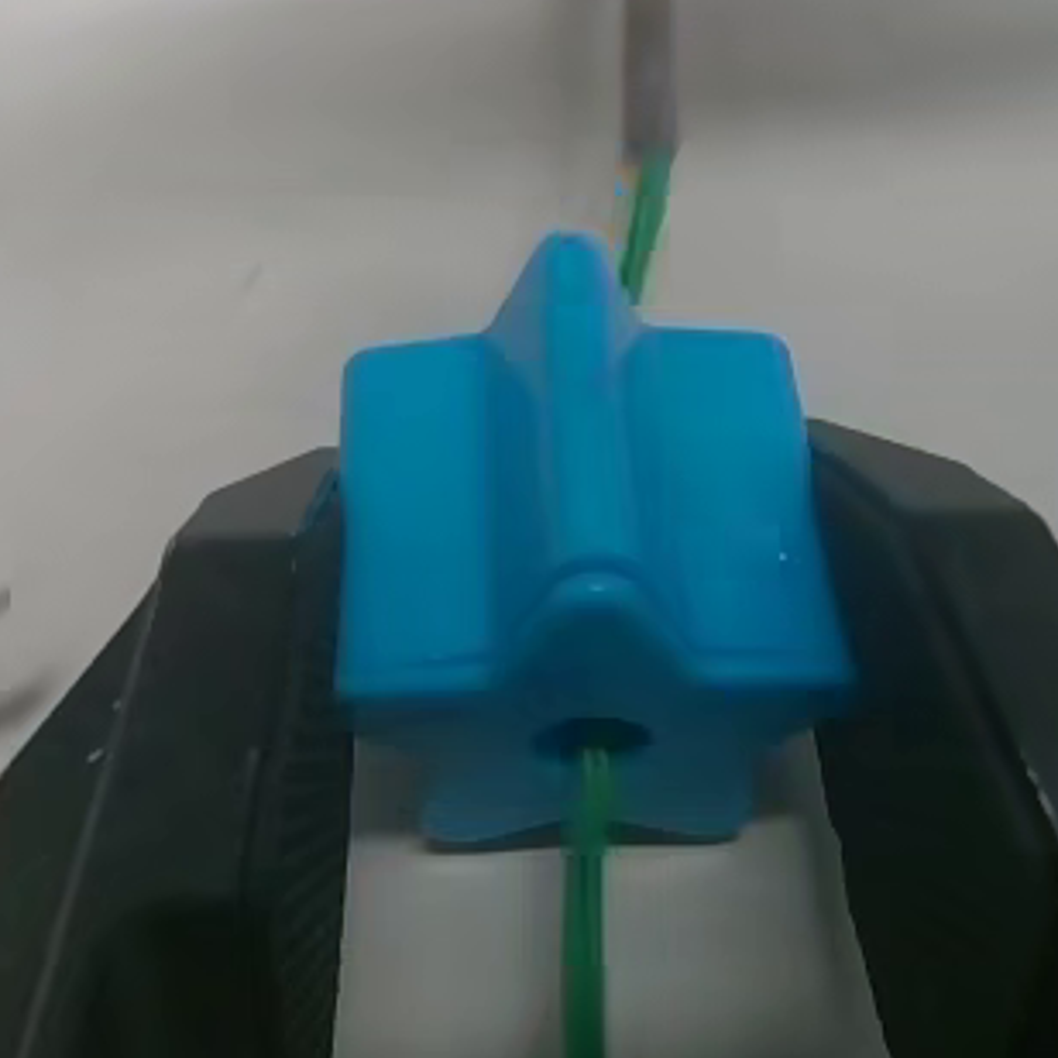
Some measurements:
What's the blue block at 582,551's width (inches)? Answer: That'd be about 1.2 in.
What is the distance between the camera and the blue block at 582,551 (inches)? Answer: The depth is 2.9 in.
